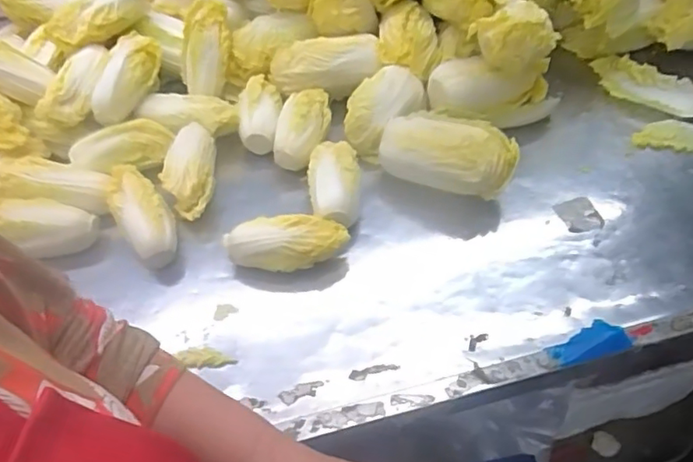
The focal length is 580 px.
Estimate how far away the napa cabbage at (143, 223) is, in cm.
58.8
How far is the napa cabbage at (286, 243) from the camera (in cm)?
58.1
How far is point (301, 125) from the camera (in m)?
0.646
